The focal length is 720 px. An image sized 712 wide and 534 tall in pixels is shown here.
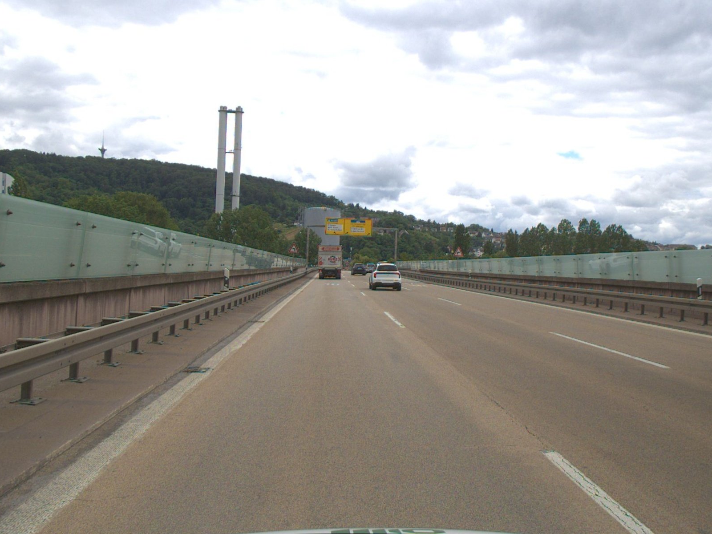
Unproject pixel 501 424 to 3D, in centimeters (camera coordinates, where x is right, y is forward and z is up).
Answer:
(143, 709, -148)

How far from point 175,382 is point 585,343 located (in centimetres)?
917

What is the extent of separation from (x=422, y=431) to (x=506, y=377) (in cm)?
384

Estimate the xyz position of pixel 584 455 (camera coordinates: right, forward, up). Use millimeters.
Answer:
(1874, 5927, -1474)

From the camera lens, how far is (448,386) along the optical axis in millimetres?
9313

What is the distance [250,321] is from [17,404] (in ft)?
38.5

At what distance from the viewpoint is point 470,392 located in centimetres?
893

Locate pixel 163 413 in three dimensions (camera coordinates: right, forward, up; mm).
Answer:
(-1970, 7353, -1433)

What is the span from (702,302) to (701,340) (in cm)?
343

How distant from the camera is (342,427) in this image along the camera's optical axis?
22.4 ft

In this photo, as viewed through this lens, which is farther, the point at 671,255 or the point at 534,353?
the point at 671,255

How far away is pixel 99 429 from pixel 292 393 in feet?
8.56

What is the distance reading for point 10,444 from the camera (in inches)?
224

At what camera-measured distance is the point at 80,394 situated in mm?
7832

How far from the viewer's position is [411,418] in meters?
7.30

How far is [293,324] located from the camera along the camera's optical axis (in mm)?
18807

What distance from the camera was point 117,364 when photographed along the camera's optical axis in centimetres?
994

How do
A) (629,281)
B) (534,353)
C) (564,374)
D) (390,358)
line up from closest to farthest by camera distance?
(564,374) → (390,358) → (534,353) → (629,281)

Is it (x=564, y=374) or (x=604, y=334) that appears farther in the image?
(x=604, y=334)

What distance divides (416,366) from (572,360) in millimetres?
3007

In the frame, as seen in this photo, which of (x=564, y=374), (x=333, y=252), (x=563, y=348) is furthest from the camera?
(x=333, y=252)

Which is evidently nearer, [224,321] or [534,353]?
[534,353]

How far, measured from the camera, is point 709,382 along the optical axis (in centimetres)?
1001
